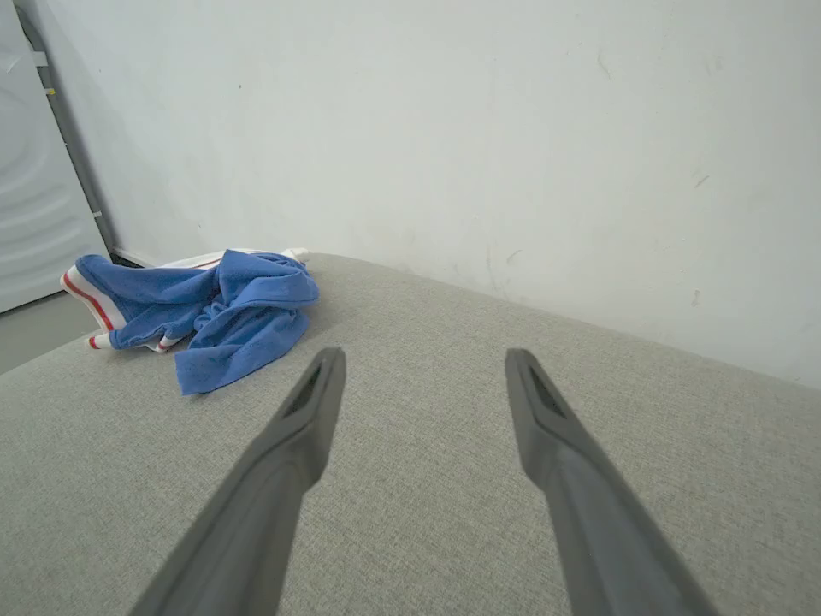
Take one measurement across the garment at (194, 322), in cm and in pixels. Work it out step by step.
True size: about 18.0 cm
Edge pixels: (100, 326), (307, 318)
Size in the image = sqrt((307 - 100)^2 + (326 - 318)^2) = 207 px
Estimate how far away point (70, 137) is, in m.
1.312
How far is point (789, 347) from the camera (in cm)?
43.4
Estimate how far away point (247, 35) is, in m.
0.707
